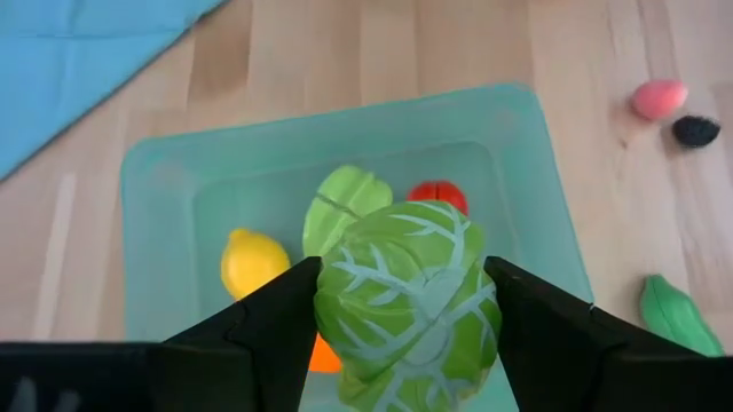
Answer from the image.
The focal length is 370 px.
How do the spot at (553, 318) and the spot at (525, 211) compare, which is closer to the camera? the spot at (553, 318)
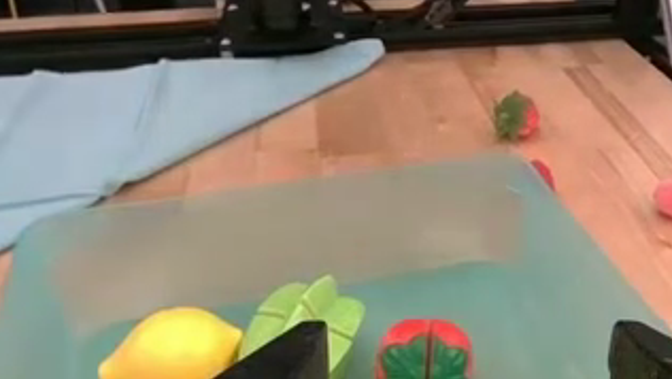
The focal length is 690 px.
How do the spot at (32, 113) and the spot at (441, 303) compare, which is closer to the camera? the spot at (441, 303)
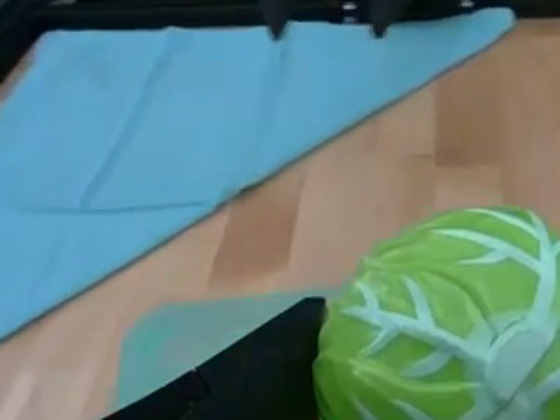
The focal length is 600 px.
How do the spot at (196, 104) and the spot at (56, 259) compare, which is closer to the camera? the spot at (56, 259)
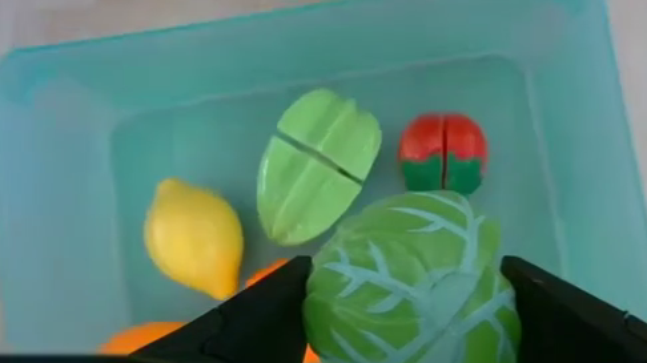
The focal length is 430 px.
How do the spot at (346, 169) and the spot at (471, 345) compare, which is closer to the camera? the spot at (471, 345)
